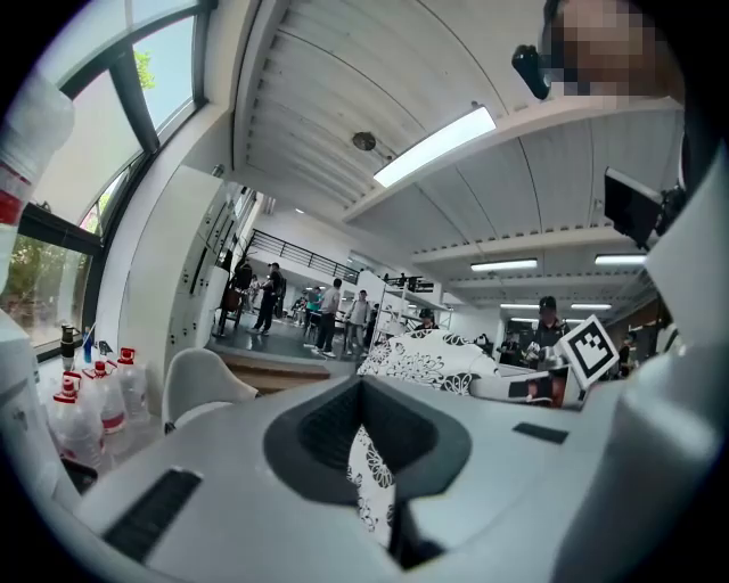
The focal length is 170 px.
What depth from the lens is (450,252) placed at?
10.318ft

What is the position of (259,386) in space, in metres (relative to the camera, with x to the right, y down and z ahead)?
(-1.162, 1.056, 1.633)

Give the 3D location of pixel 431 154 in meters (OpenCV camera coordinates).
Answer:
(0.560, -1.135, 1.127)

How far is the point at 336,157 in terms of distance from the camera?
5.737 feet

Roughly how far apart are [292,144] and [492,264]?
140.38 inches

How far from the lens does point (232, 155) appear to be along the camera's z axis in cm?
152.9

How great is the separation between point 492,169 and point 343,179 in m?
1.827

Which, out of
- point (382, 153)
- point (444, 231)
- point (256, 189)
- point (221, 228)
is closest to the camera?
point (221, 228)

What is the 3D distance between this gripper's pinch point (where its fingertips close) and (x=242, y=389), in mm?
965

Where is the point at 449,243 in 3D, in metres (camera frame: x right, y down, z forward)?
(1.658, -0.957, 3.020)

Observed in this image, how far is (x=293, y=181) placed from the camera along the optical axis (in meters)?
2.266

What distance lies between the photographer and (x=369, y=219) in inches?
113.62

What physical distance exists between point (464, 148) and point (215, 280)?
2.814 meters

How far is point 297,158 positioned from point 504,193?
259.5 cm

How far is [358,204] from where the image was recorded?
2.436 meters

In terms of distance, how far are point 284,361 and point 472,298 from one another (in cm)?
495.1

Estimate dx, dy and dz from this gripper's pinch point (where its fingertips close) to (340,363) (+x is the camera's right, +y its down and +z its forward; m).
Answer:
(-0.407, 1.207, 2.811)

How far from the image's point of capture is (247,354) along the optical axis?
209.0cm

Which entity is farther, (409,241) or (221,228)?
(409,241)

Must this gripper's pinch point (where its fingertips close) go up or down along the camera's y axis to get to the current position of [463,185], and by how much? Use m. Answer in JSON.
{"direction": "up", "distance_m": 1.337}

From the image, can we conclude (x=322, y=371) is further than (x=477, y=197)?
Yes

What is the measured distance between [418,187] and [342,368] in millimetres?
3085

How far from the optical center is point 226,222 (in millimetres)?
1453

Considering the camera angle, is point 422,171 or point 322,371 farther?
point 322,371

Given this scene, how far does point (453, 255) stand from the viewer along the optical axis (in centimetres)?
307.7

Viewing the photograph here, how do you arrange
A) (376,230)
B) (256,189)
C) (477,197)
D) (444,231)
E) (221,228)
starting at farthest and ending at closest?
(376,230) > (444,231) > (256,189) > (477,197) > (221,228)

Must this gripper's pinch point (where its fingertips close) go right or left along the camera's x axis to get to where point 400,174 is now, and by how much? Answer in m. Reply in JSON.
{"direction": "right", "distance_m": 0.353}
